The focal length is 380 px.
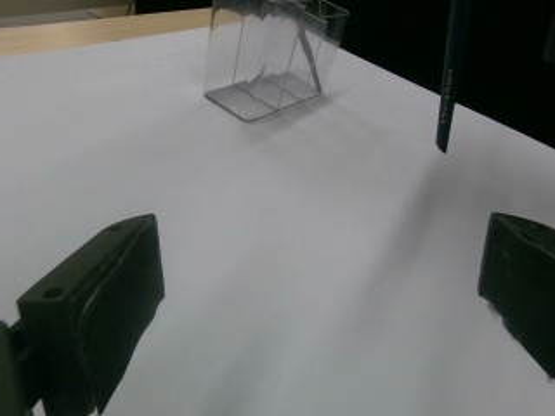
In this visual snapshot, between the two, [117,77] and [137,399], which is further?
[117,77]

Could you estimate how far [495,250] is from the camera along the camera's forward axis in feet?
0.282

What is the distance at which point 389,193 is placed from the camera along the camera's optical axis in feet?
0.998

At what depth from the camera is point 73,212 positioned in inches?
8.49

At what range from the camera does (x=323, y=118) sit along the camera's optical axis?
0.371 m

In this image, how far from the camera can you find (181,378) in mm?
163

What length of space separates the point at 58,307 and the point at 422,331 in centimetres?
19.9

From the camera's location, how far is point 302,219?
0.257 m

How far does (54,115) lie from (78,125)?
0.022 meters

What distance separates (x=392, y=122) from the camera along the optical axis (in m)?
0.403

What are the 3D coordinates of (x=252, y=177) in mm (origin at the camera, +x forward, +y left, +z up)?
(278, 18, 22)

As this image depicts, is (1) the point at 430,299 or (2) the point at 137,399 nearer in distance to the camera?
(2) the point at 137,399

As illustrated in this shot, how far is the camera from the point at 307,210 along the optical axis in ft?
0.869

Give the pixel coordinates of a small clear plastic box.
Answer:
[274, 54]

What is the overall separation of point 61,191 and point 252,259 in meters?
0.120

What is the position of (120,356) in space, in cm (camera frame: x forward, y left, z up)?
(7.3, 3.0, -2.9)

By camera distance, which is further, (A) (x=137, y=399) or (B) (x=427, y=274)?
(B) (x=427, y=274)

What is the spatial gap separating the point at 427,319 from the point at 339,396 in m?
0.078
